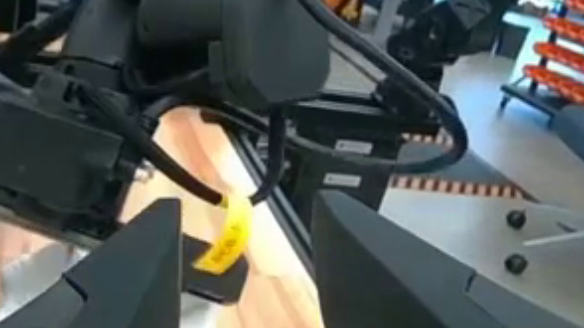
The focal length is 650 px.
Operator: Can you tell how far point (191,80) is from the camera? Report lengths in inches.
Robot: 10.5 inches.
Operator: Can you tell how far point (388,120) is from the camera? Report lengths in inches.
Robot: 30.0 inches.
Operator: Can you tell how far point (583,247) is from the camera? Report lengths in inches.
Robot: 95.7 inches.
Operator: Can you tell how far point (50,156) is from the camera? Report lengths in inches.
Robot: 9.1 inches.
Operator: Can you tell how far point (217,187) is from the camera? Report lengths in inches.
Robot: 21.1 inches.
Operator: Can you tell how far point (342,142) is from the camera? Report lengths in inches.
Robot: 29.5 inches.
